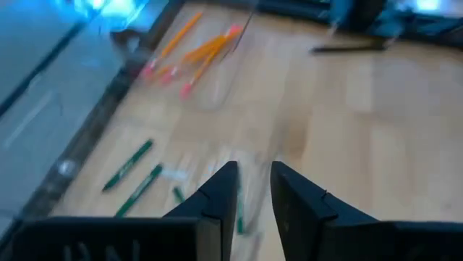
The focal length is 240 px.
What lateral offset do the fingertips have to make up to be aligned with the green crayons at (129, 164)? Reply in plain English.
With respect to the gripper tips, the lateral displacement of the green crayons at (129, 164) is 15.0 cm left.
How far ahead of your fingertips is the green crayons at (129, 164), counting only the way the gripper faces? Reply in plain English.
Looking down the gripper's axis, the fingertips are behind the green crayons at (129, 164) by 18.3 cm.
